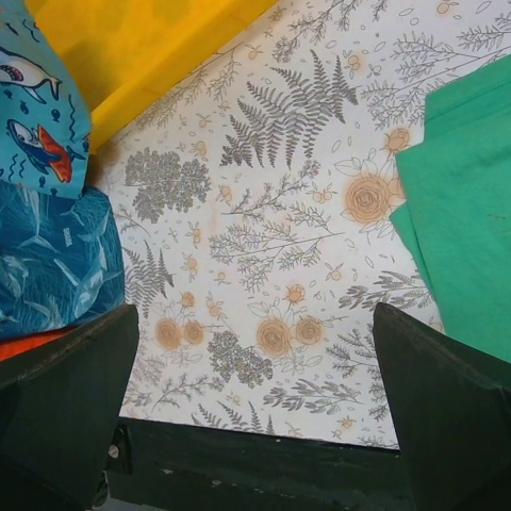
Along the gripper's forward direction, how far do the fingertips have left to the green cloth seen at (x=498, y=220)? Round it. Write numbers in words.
Fourteen centimetres.
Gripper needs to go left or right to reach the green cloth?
Right.
